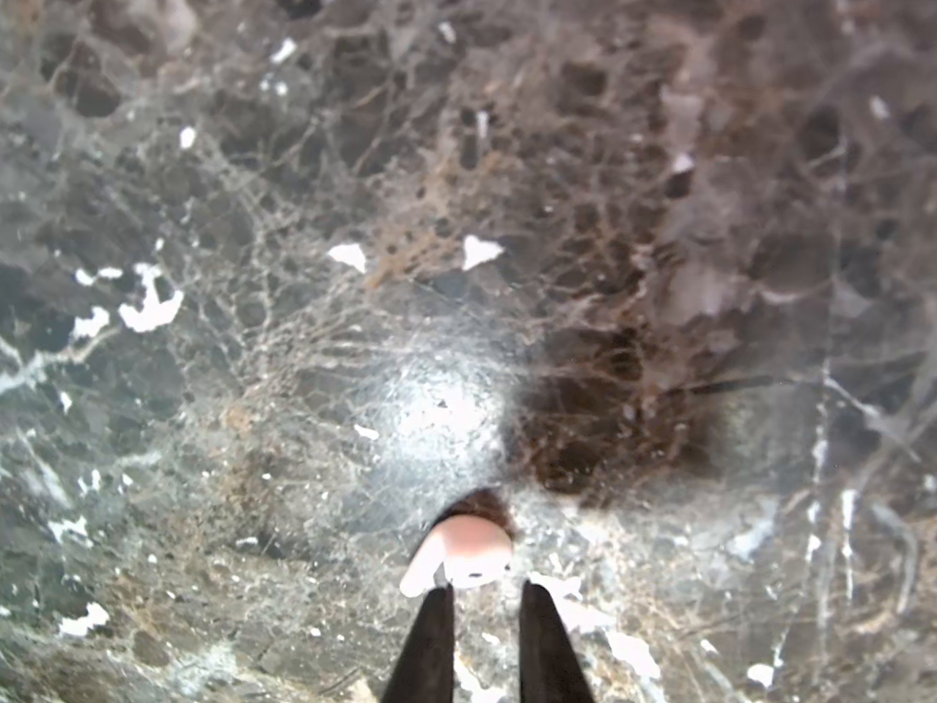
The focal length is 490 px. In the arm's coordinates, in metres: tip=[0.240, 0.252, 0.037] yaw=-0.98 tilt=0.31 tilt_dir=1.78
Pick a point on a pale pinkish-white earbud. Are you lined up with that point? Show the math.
Pale pinkish-white earbud: pixel (465, 545)
Spot straight below the gripper: (506, 520)
Gap right in the picture ~ -0.009 m
Gap up in the picture ~ -0.006 m
Picture right, in the arm's axes = (cos(yaw), sin(yaw)) = (cos(-0.98), sin(-0.98)) = (0.557, -0.830)
Picture up, in the arm's axes = (-sin(yaw), cos(yaw)) = (0.830, 0.557)
Move = gap right * picture right + gap up * picture up = -0.009 * (0.557, -0.830) + (-0.006) * (0.830, 0.557) = (-0.010, 0.004) m
Target = tip + move = (0.240, 0.252) + (-0.010, 0.004) = (0.230, 0.256) m
Length of the move = sqrt((-0.010)**2 + 0.004**2) = 0.011 m
Lined up (within 0.02 m)? 0.011 < 0.02, so yes
